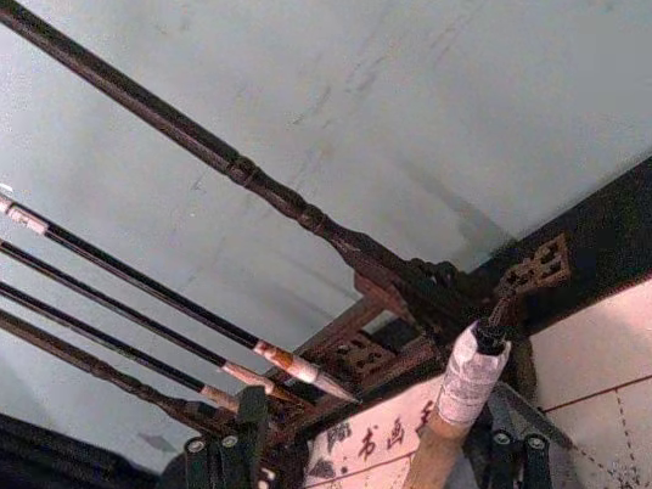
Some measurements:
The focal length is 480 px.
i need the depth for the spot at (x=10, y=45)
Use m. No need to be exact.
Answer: ~0.34 m
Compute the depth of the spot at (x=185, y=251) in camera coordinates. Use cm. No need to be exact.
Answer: ~46 cm
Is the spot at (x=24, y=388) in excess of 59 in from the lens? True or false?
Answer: false
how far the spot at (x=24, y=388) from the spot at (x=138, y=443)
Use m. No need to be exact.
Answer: ~0.21 m
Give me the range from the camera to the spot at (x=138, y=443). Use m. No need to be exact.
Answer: ~0.86 m
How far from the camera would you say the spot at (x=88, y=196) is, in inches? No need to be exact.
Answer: ~17 in
